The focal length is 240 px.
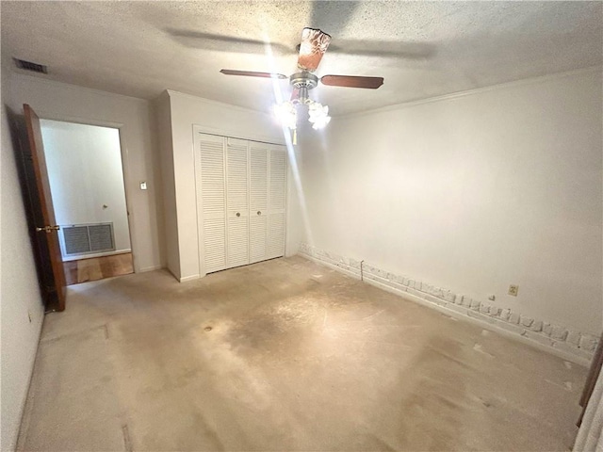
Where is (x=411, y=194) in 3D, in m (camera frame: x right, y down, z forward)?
(1.34, -0.38, 2.96)

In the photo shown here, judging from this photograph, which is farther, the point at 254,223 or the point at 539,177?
the point at 254,223

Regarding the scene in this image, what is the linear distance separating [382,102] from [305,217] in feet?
7.16

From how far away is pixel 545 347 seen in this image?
7.17 feet

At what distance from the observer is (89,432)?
1369 millimetres

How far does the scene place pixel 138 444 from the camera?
4.32 feet

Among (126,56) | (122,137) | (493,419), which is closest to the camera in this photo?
(493,419)

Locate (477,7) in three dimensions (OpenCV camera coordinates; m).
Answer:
(0.92, -1.15, 1.28)

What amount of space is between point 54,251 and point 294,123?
8.94 feet

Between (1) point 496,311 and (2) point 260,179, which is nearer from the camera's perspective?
(1) point 496,311

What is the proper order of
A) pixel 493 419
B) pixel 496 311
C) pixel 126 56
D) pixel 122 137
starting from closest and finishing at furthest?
pixel 493 419, pixel 126 56, pixel 496 311, pixel 122 137

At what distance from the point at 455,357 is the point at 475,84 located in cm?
246

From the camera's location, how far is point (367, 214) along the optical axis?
3445mm

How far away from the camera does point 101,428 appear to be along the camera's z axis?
139cm

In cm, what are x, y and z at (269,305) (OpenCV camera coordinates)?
(-36, 91, 278)

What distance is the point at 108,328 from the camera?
2268 millimetres

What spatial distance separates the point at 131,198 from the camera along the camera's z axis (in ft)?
10.8

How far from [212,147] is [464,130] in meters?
2.96

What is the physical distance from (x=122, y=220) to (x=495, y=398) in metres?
5.51

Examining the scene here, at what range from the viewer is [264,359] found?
196 centimetres

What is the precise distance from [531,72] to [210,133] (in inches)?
130

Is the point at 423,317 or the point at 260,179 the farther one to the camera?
the point at 260,179

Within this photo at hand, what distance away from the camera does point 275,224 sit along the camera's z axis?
4195 millimetres
